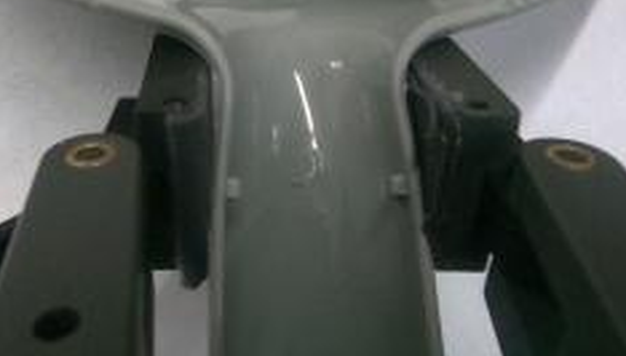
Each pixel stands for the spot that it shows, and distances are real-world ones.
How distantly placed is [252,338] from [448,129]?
0.130 ft

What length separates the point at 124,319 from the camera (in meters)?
0.053

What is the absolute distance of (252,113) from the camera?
0.305 feet

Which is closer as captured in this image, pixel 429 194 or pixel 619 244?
pixel 619 244

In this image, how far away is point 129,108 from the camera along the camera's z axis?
0.089 m

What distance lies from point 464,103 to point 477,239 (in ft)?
0.067

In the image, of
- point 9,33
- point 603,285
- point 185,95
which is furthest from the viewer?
point 9,33

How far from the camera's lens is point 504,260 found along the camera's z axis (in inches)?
3.28

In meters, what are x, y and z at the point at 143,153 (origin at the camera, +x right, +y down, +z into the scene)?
(-0.024, -0.003, 0.079)

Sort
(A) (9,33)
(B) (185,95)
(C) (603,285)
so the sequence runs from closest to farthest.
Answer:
(C) (603,285), (B) (185,95), (A) (9,33)

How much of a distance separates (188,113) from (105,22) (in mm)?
44

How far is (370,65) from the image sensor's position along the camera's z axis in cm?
9.6

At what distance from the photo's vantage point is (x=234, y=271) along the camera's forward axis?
84mm

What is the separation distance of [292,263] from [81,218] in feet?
0.107

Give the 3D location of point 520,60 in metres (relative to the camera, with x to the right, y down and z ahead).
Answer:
(0.045, -0.026, 0.130)

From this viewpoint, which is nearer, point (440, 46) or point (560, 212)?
point (560, 212)

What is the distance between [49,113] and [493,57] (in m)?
0.094

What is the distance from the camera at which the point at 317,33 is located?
99 mm

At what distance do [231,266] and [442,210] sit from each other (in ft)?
0.103

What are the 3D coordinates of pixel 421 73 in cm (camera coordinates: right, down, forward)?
(1.7, -1.6, 9.2)

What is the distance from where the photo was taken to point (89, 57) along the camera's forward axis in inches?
4.31

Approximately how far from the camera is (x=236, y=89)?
94mm

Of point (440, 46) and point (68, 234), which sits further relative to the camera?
point (440, 46)
